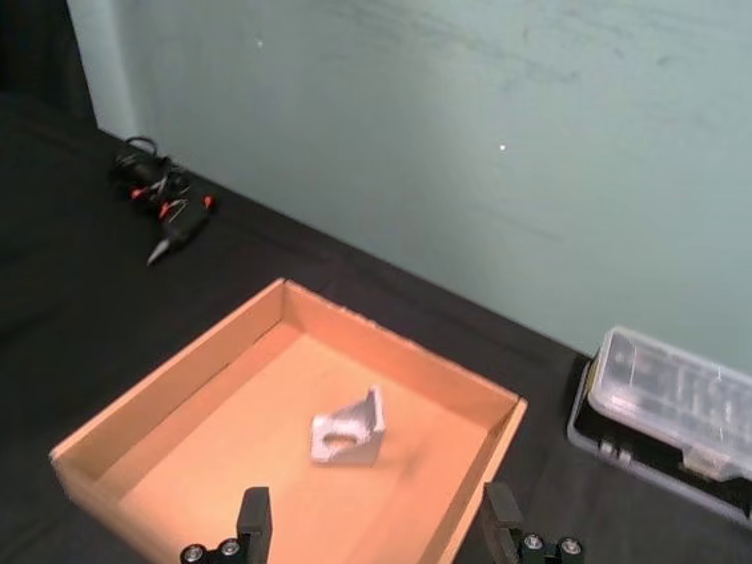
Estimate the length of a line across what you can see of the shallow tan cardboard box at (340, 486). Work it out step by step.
True span ~ 20.1 cm
Endpoints: (138, 384), (456, 546)
Span in the image = sqrt((456 - 138)**2 + (546 - 384)**2) = 357 px
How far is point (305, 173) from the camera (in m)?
0.865
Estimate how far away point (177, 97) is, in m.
0.940
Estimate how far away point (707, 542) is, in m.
0.327
